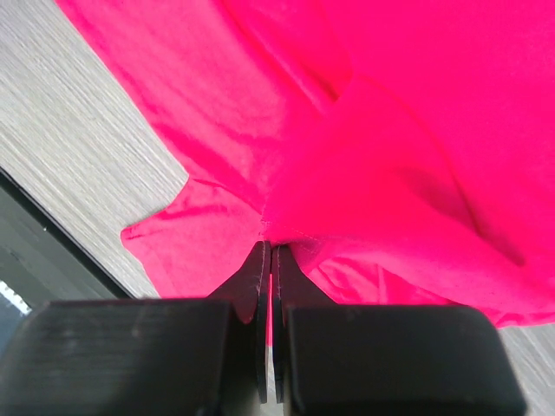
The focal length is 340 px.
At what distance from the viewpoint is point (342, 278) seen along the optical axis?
0.293 meters

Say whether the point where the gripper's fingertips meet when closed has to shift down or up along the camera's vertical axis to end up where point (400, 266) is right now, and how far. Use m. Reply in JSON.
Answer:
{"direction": "down", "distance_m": 0.025}

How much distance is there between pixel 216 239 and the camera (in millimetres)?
308

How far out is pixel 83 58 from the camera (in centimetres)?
26.9

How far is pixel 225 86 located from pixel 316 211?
11.8 cm

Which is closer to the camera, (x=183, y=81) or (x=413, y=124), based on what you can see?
(x=413, y=124)

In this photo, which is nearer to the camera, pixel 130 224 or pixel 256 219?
pixel 256 219

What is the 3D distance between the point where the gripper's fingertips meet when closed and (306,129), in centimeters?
12.8

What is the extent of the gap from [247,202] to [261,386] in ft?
0.706

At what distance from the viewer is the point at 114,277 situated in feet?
1.181

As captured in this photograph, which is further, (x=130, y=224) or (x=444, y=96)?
(x=130, y=224)

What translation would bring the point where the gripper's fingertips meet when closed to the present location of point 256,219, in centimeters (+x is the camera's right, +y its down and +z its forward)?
(-1.6, -0.8, 14.2)

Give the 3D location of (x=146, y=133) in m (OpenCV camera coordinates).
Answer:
(-0.111, -0.063, 0.284)

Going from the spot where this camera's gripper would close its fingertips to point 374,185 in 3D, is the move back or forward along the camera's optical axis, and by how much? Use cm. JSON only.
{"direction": "forward", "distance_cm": 8.9}

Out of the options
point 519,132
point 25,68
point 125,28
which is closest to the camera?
point 519,132

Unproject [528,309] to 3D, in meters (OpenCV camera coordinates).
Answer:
(0.185, 0.076, 0.249)

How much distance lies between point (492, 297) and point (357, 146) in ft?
0.491

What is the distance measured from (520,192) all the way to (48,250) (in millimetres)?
436

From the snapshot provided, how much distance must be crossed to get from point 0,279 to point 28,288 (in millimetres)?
36

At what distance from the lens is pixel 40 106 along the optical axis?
0.294 meters

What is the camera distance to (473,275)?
241mm

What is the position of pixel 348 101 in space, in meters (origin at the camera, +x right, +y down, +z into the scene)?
(0.048, -0.073, 0.235)

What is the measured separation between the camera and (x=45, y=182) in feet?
1.073

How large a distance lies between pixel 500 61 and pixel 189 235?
271 mm

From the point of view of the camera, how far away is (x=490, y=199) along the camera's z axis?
0.793 ft

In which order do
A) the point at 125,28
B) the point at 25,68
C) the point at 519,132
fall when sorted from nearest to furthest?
the point at 519,132 → the point at 125,28 → the point at 25,68

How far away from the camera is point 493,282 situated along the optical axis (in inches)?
9.54
